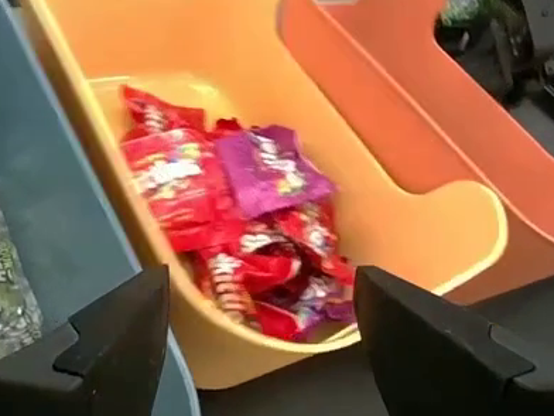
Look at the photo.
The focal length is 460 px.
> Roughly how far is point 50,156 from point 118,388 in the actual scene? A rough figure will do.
13 centimeters
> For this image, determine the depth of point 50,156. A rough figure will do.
17 centimeters
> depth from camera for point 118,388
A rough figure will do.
7 centimeters
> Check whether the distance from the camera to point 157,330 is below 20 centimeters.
yep
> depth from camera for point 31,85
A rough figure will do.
17 centimeters
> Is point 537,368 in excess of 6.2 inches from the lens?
nope
